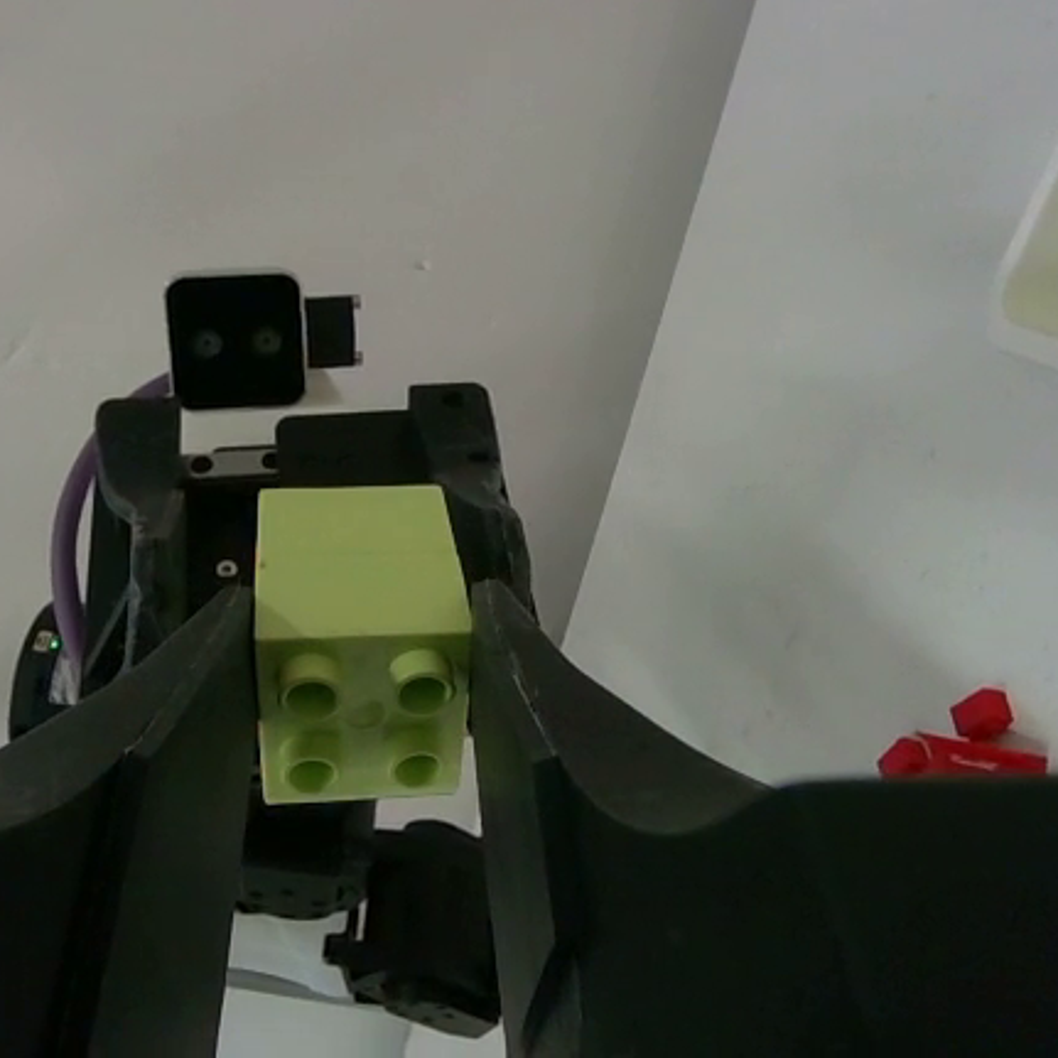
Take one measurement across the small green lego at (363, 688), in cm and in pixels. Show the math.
Actual size ≈ 5.0 cm
Edge pixels: (363, 489), (363, 796)
Apparent size = 796 - 489 = 307 px
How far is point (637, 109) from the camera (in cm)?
70.5
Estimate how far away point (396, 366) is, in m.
0.731
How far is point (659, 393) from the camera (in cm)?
63.9
